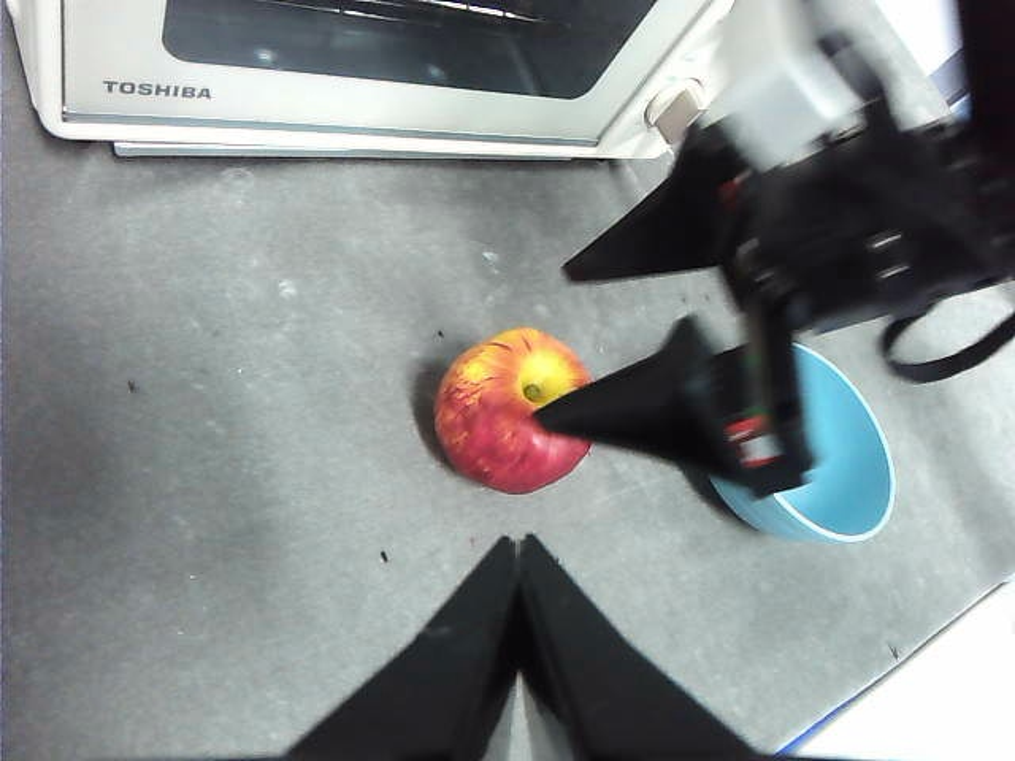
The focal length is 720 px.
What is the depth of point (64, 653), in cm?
24.9
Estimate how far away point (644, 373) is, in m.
0.266
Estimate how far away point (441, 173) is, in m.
0.442
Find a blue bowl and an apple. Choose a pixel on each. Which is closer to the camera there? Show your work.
Blue bowl: pixel (844, 500), depth ~ 42.3 cm
Apple: pixel (513, 373), depth ~ 31.2 cm
Compare the depths: 31.2 < 42.3
Closer to the camera: apple
